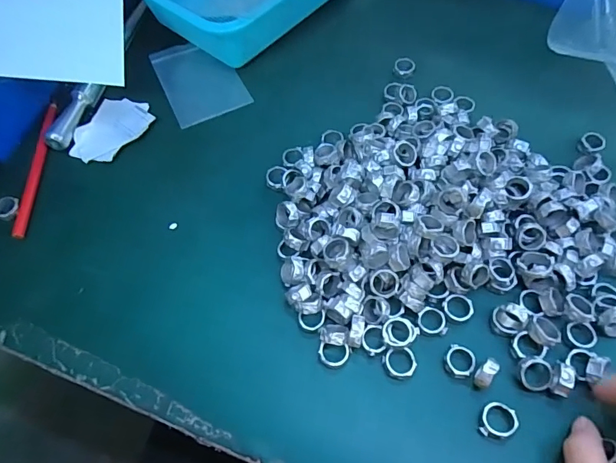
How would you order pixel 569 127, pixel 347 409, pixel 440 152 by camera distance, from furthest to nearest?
pixel 569 127 → pixel 440 152 → pixel 347 409

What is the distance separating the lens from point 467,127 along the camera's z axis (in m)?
0.39

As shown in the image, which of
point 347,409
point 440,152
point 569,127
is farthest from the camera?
point 569,127

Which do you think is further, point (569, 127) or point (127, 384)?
point (569, 127)

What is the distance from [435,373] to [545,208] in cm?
16.0

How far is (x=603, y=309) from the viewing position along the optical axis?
318mm

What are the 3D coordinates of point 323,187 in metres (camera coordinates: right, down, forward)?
(0.014, -0.038, 0.376)

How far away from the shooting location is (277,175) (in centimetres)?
39.4

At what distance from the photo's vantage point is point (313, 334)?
0.33 meters

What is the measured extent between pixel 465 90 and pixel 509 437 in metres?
0.33

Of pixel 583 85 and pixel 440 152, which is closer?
pixel 440 152

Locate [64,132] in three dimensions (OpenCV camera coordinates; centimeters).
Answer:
(-23.6, -9.6, 41.6)

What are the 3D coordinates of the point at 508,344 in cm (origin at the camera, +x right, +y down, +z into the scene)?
(14.8, 8.4, 31.8)

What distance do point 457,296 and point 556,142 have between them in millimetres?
198

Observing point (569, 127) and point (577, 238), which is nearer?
point (577, 238)

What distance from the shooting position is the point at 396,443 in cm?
29.3

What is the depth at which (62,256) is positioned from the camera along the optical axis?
37.3 centimetres

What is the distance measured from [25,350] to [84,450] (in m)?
0.82

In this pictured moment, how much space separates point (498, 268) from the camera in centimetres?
34.0

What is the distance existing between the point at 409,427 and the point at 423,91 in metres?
0.32

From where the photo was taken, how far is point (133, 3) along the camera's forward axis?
49.6 centimetres

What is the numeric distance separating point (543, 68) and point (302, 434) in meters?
0.41

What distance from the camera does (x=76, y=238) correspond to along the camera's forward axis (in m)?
0.38
